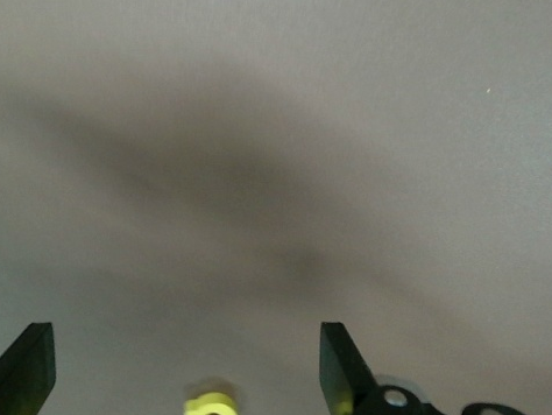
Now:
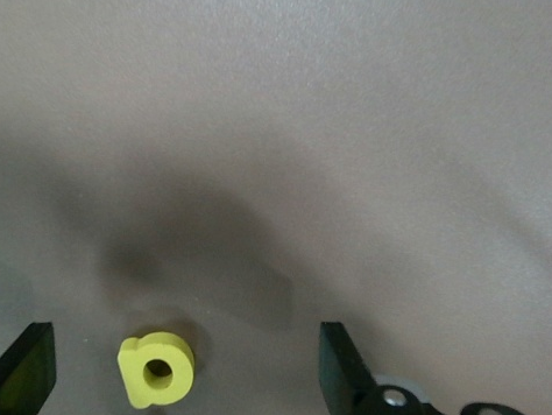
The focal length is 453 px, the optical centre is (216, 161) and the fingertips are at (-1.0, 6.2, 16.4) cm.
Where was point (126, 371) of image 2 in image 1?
out of view
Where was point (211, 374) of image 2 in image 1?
[249, 411]
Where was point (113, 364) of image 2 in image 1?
out of view
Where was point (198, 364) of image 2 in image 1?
[240, 408]
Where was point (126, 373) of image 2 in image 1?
out of view
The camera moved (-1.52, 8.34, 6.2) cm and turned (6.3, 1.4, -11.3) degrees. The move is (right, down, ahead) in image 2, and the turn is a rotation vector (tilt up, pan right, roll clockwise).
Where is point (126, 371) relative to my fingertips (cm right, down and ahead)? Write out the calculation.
In image 1: out of view, so can't triangulate
Depth by eye ≈ 15.6 cm
Right of the camera = (x − centre x) × depth / focal length = (126 − 216) × 15.6 / 453 = -3.1 cm
Down from the camera = (y − centre y) × depth / focal length = (371 − 161) × 15.6 / 453 = 7.2 cm
Offset = (right, down, depth) − fingertips = (-3.1, 7.2, 15.6) − (-1.0, 6.2, 16.4) = (-2.1, 1.0, -0.8) cm
Between the fingers? maybe
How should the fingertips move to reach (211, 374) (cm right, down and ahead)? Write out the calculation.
In image 1: (249, 411)
Lens distortion: small
Without the rotation = (249, 411) rotated by (-6.3, -1.4, 11.3) degrees = (182, 481)
Parallax in y = 481 − 374 = 107 px
Pixels from centre = 481 − 161 = 320 px
Depth = (focal length × move down − pixels from centre × move ahead) / parallax = (453 × 8.34 − 320 × 6.2) / 107 = (3778.02 − 1984) / 107 = 1794.02 / 107 = 16.8 cm
Right of the camera = (x − centre x) × depth / focal length = (211 − 216) × 16.8 / 453 = -0.2 cm
Down from the camera = (y − centre y) × depth / focal length = (374 − 161) × 16.8 / 453 = 7.9 cm
Offset = (right, down, depth) − fingertips = (-0.2, 7.9, 16.8) − (-1.0, 6.2, 16.4) = (0.8, 1.7, 0.4) cm
Between the fingers? maybe
